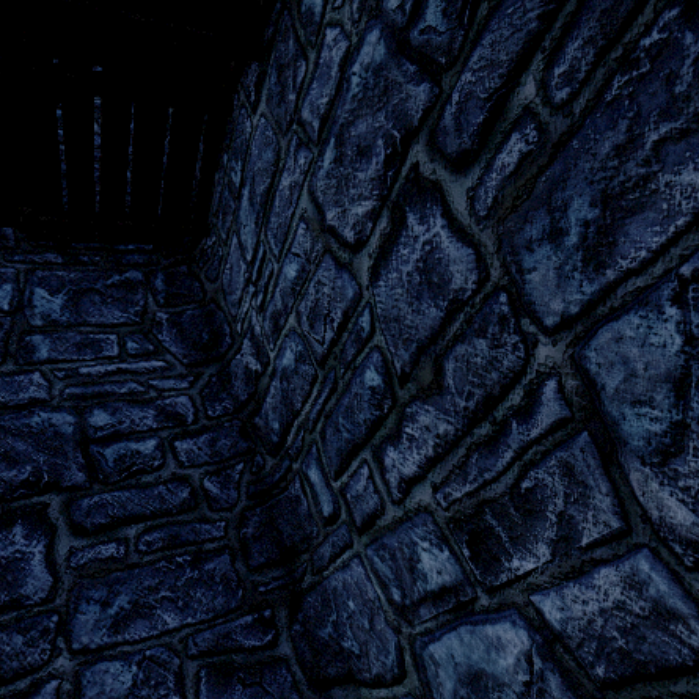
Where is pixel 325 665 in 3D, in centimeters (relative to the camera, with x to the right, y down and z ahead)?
(-18, 236, 354)

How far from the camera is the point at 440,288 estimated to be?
2382mm

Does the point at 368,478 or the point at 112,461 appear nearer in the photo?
the point at 368,478

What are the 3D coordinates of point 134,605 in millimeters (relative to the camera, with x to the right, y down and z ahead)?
(-1585, 1893, 3523)

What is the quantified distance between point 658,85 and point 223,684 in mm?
4090

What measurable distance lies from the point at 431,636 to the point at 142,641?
2157 millimetres

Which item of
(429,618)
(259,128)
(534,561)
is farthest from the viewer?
(259,128)

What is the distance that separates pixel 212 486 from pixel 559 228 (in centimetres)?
357

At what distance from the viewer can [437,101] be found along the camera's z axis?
2.35 m

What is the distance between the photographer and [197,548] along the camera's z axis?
3942 millimetres

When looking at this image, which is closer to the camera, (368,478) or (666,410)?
(666,410)

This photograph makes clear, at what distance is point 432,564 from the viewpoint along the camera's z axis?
8.31 ft

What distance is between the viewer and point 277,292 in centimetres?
405

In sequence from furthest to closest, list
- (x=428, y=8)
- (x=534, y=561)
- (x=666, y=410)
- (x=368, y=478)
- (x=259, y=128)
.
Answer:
(x=259, y=128) > (x=368, y=478) > (x=428, y=8) > (x=534, y=561) > (x=666, y=410)

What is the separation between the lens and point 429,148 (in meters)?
2.40

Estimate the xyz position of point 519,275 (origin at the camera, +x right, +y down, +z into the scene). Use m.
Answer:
(0.66, -0.28, 1.99)

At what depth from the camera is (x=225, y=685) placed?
3.40 metres

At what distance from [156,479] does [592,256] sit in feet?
12.3

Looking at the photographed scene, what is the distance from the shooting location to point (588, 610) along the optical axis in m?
1.77

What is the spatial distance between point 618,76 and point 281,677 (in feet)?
13.2

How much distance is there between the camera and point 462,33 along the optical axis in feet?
7.21

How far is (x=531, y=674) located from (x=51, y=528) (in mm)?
3438

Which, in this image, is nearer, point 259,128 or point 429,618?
point 429,618
